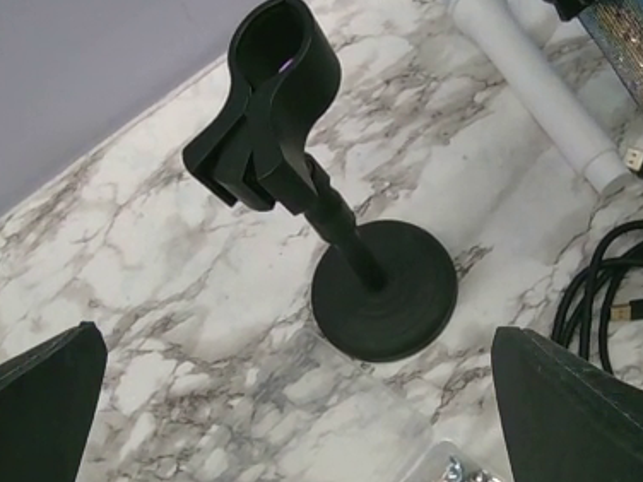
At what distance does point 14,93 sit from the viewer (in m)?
0.604

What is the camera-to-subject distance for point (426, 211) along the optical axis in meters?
0.522

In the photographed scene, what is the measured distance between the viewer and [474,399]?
0.447 m

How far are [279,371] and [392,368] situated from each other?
8.7 cm

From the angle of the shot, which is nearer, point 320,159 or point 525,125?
point 525,125

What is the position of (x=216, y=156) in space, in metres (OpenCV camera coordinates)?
(-0.047, -0.038, 0.305)

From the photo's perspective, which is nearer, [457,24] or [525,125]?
[525,125]

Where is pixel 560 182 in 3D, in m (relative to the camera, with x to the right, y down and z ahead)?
(0.176, -0.044, 0.494)

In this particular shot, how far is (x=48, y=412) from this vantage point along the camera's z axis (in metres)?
0.117

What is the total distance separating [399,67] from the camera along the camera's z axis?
592mm

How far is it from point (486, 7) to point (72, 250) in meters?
0.424

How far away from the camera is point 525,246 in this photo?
0.482 m

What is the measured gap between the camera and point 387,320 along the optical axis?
476 millimetres

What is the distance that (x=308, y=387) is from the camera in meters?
0.490

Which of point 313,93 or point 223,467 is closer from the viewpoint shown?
point 313,93

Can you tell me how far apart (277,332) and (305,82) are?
0.830 ft

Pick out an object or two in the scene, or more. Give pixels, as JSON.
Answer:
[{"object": "clip", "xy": [353, 270]}]

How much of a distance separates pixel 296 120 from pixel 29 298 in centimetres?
41.5
